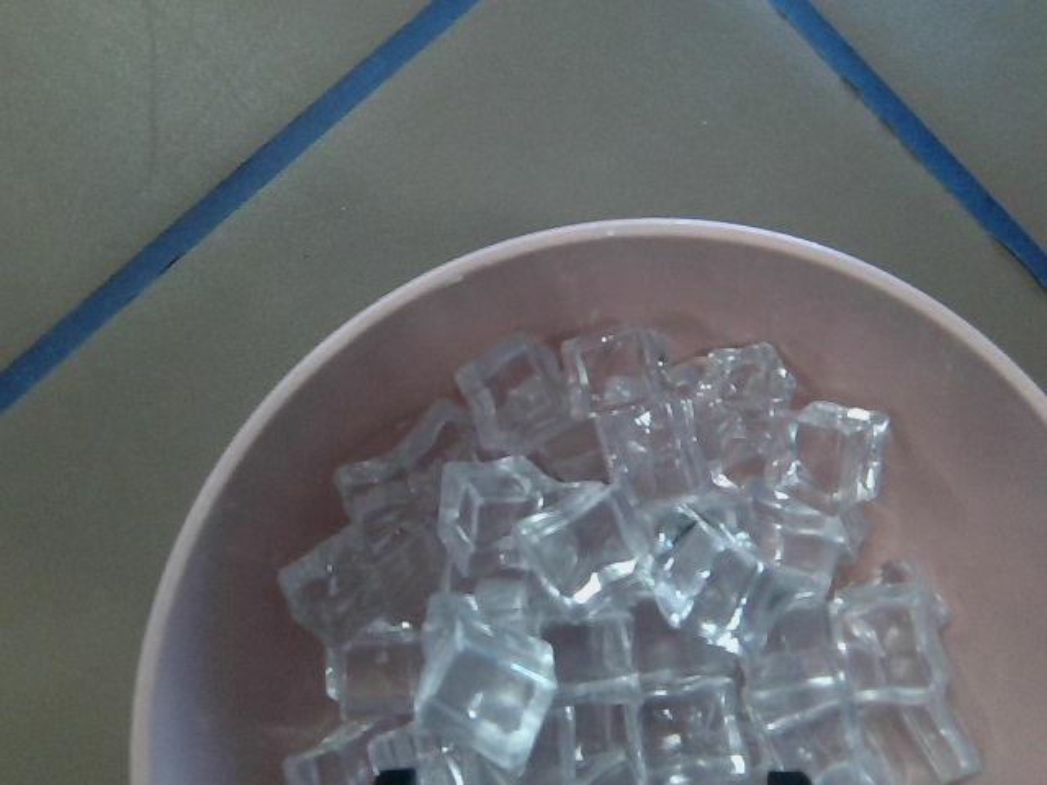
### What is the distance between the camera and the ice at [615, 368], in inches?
About 7.6 inches.

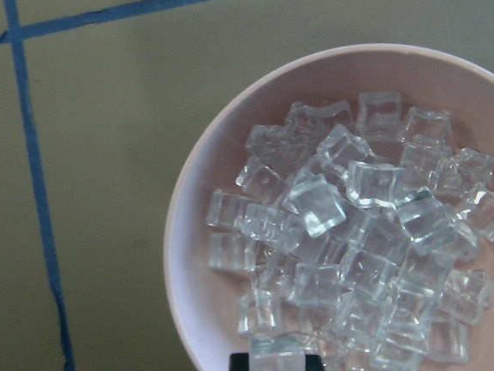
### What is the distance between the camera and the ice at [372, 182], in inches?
About 8.5 inches.

